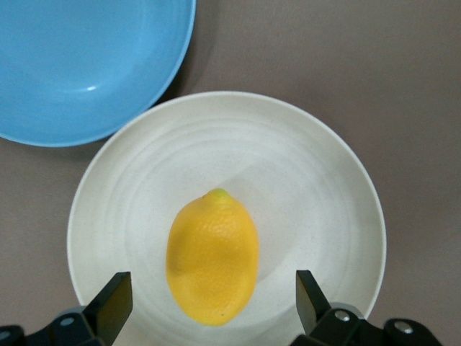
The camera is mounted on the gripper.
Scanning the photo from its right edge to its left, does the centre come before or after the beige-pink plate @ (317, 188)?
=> after
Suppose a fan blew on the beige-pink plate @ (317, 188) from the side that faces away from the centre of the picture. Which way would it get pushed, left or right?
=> left
